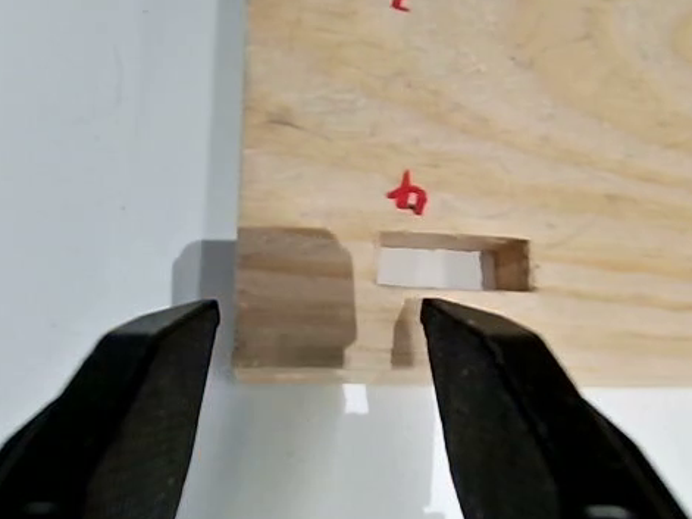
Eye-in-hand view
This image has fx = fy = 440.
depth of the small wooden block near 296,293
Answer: The camera is 4.4 in from the small wooden block near 296,293.
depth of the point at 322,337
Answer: The camera is 4.4 in from the point at 322,337.
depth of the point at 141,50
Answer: The camera is 5.9 in from the point at 141,50.
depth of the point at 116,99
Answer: The camera is 5.6 in from the point at 116,99.
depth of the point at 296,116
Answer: The camera is 4.9 in from the point at 296,116.
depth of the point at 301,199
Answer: The camera is 4.7 in from the point at 301,199.
